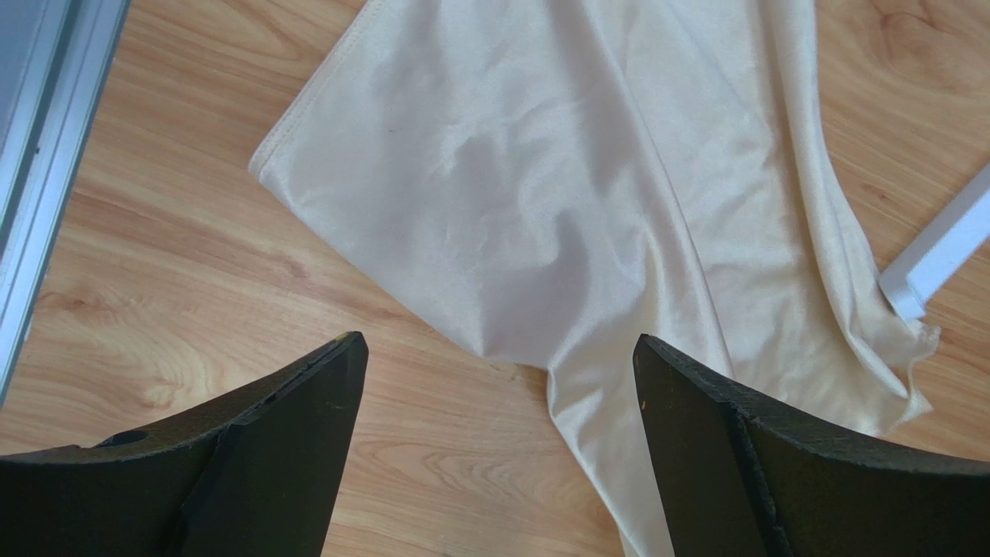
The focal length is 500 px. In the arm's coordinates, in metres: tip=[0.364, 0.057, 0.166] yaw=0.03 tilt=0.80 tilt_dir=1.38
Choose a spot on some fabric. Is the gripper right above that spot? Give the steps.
Fabric: at (551, 157)
Where the gripper would land: (444, 288)
Gap right in the image ≈ 0.064 m
Gap up in the image ≈ 0.080 m
Image right, in the arm's axes = (cos(yaw), sin(yaw)) = (cos(0.03), sin(0.03)) = (1.000, 0.030)
Image up, in the arm's axes = (-sin(yaw), cos(yaw)) = (-0.030, 1.000)
Move = gap right × image right + gap up × image up = 0.064 × (1.000, 0.030) + 0.080 × (-0.030, 1.000) = (0.062, 0.082) m
Goal = tip + move = (0.364, 0.057) + (0.062, 0.082) = (0.426, 0.139) m
Distance to move = √(0.062² + 0.082²) = 0.103 m
Lined up (within 0.02 m)? 0.103 ≥ 0.02, so no
